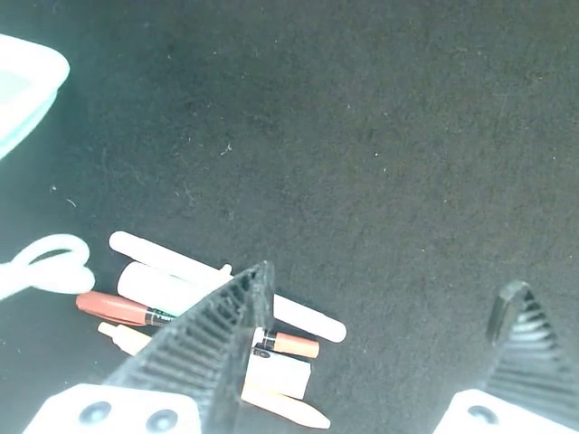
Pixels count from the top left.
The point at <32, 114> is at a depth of 23.4 cm.
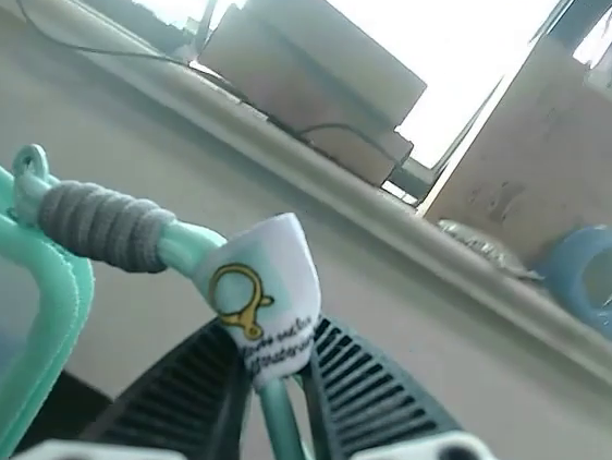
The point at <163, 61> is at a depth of 37.5 cm.
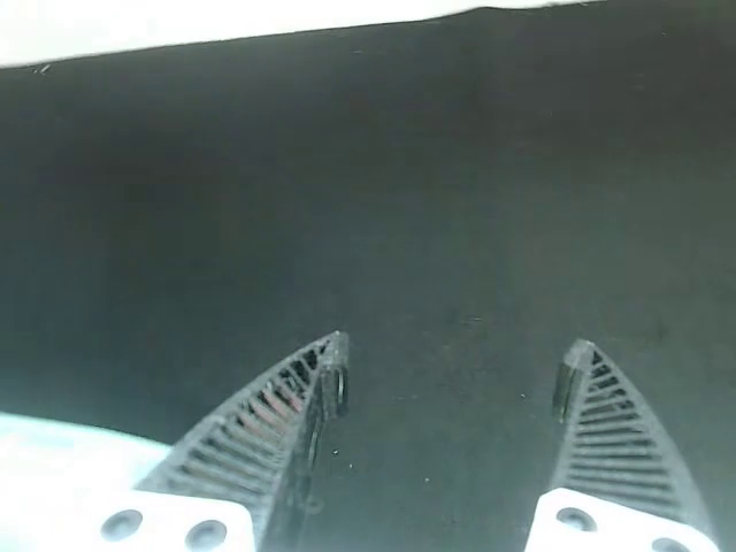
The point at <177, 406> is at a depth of 28.1 cm.
